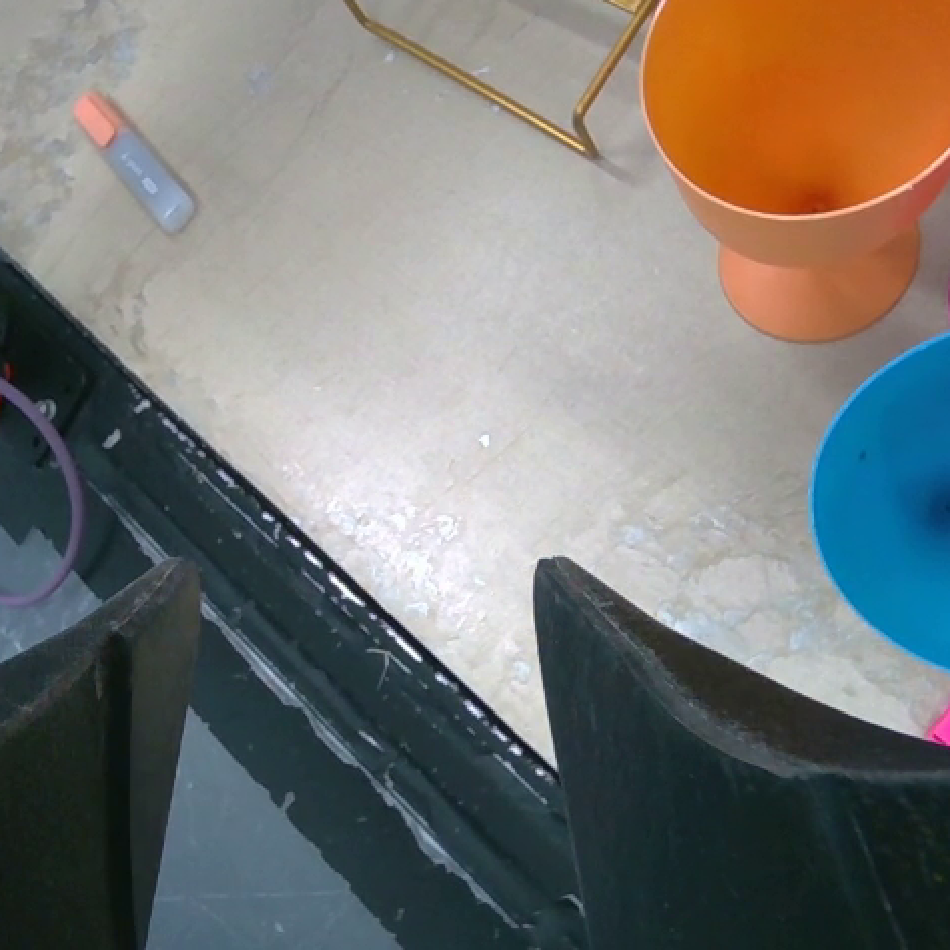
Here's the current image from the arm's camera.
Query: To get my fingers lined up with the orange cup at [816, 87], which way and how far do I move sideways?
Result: 13.9 cm to the right
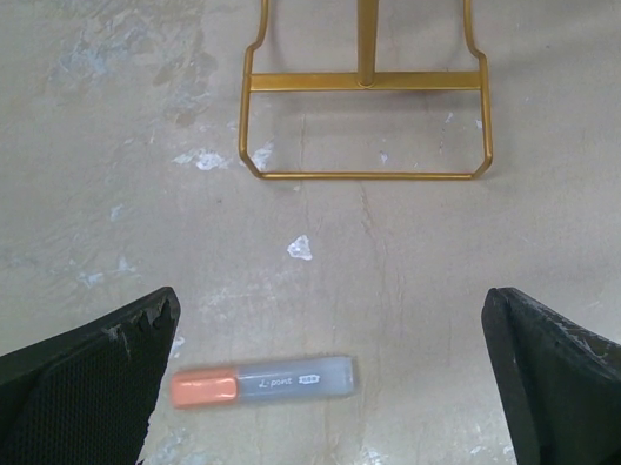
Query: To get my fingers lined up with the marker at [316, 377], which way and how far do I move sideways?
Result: 2.4 cm to the left
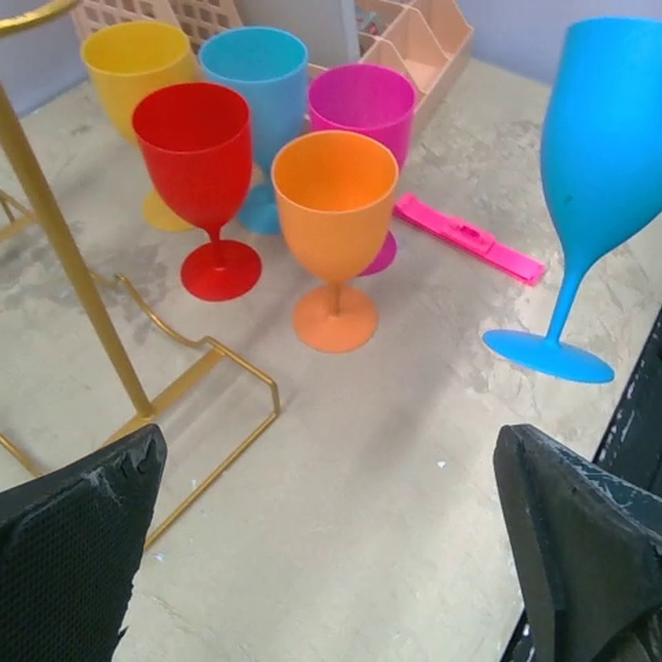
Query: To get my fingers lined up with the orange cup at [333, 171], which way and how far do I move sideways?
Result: 2.1 cm to the left
